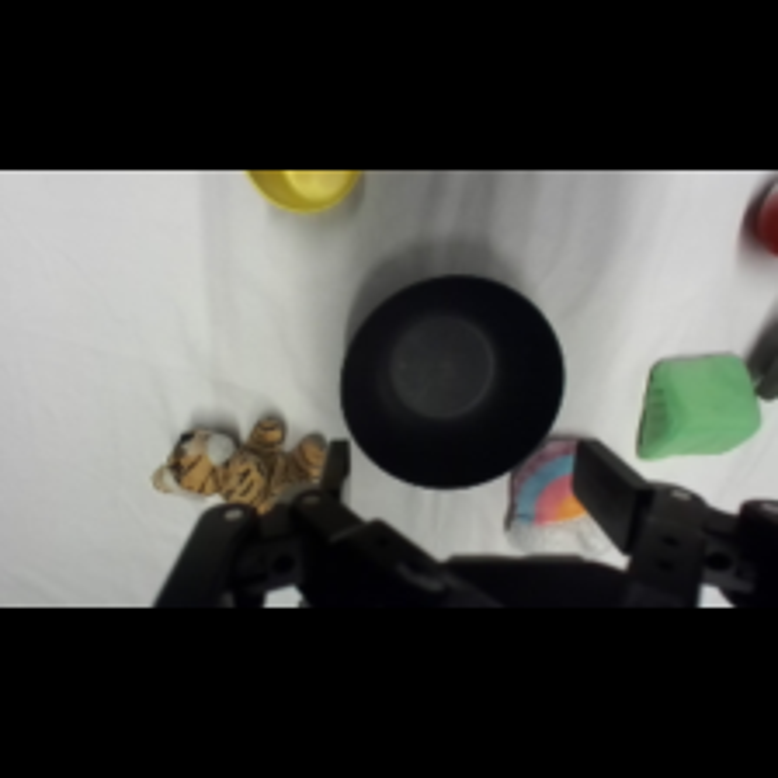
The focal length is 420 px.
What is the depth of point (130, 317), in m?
0.37
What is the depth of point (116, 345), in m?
0.38
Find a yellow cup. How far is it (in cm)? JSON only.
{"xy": [290, 189], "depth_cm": 33.5}
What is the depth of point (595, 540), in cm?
43.4
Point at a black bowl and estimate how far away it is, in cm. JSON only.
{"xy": [456, 383], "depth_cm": 38.7}
